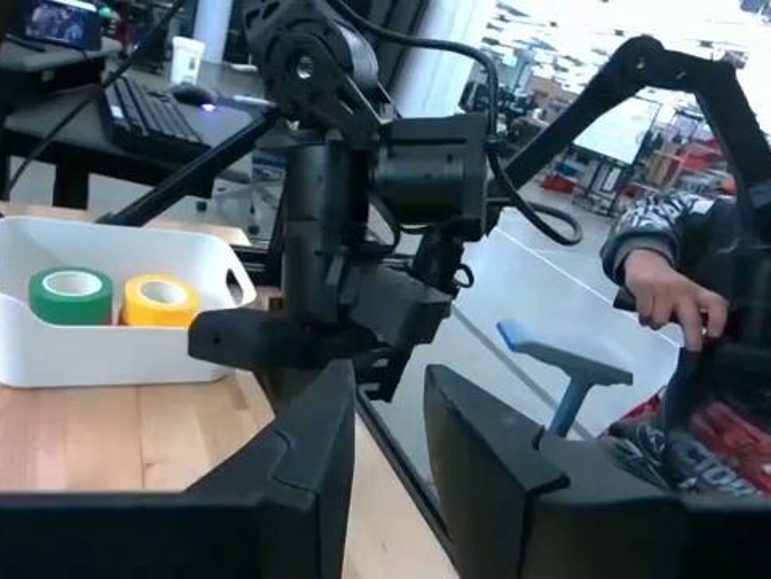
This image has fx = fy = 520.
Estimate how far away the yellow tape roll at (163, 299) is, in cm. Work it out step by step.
Real size: about 5.9 cm
Edge pixels: (125, 299), (198, 302)
Apparent size = sqrt((198 - 125)^2 + (302 - 299)^2) = 73 px
Depth = focal length * real size / apparent size = 520 * 5.9 / 73 = 42.0 cm
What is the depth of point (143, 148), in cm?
84.0
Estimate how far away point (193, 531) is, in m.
0.035
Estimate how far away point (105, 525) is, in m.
0.035
